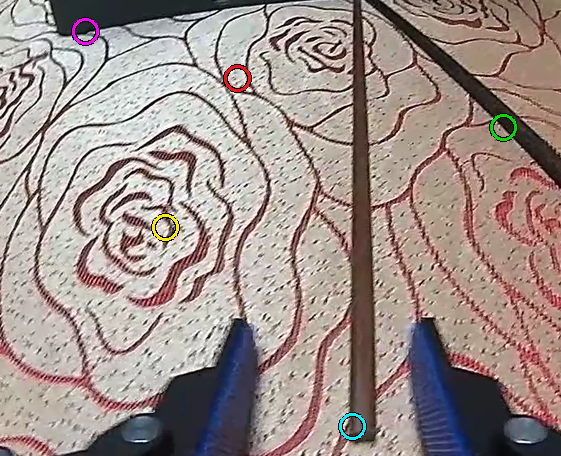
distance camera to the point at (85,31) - 275 millimetres
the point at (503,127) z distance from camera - 188 millimetres
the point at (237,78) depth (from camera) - 222 millimetres
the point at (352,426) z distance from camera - 115 millimetres
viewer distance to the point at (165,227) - 164 millimetres
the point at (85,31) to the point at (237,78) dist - 123 millimetres
